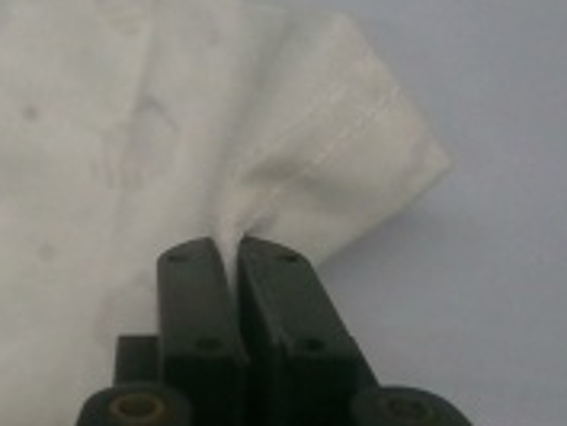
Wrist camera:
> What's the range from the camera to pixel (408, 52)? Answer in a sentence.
In camera coordinates, pixel (408, 52) has a depth of 0.146 meters.
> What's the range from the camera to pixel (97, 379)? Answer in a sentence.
In camera coordinates, pixel (97, 379) has a depth of 0.106 meters.
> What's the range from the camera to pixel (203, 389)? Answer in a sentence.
In camera coordinates, pixel (203, 389) has a depth of 0.074 meters.
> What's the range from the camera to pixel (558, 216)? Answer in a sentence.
In camera coordinates, pixel (558, 216) has a depth of 0.140 meters.
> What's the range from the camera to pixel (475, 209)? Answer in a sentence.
In camera coordinates, pixel (475, 209) has a depth of 0.137 meters.
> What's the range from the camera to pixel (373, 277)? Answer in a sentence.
In camera coordinates, pixel (373, 277) has a depth of 0.126 meters.
